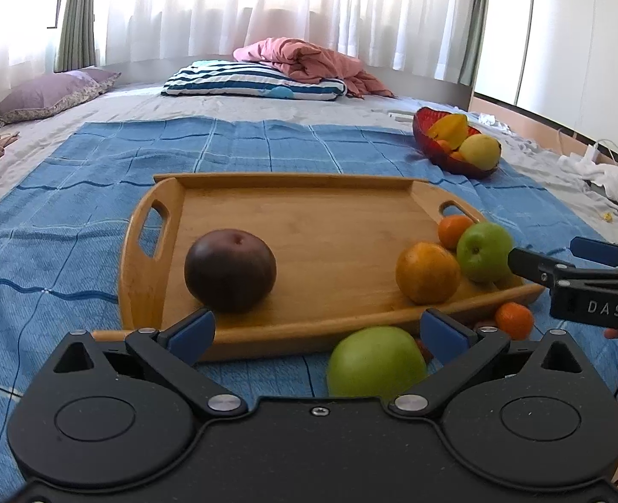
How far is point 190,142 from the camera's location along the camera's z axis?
50.8 centimetres

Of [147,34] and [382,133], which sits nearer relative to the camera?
[382,133]

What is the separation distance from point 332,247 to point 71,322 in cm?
23.8

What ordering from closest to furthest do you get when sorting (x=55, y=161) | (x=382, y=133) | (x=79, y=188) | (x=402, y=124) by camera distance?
(x=79, y=188)
(x=55, y=161)
(x=382, y=133)
(x=402, y=124)

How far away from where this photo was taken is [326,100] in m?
1.100

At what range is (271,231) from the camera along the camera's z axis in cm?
31.2

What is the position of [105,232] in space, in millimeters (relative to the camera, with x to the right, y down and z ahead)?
(-204, -17, 273)

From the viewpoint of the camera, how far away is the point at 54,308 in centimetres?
18.9

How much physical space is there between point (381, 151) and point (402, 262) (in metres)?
0.418

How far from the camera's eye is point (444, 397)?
0.062m

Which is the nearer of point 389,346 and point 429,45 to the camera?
point 389,346

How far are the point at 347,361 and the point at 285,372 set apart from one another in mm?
51

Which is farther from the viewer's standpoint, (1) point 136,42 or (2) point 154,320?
(1) point 136,42

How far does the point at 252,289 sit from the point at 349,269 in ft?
0.334

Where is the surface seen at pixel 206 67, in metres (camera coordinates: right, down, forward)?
(-0.430, -0.750, 1.106)

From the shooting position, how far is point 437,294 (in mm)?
223

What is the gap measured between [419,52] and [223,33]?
111.2 centimetres

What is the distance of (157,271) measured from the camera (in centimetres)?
23.1

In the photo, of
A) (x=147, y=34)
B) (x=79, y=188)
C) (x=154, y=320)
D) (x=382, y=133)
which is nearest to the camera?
(x=154, y=320)

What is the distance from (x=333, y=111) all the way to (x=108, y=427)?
1.005m

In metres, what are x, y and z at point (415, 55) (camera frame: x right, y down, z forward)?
(0.619, -1.139, 1.529)

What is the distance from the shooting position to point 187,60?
53.29 inches

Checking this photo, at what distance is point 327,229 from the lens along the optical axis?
326 millimetres
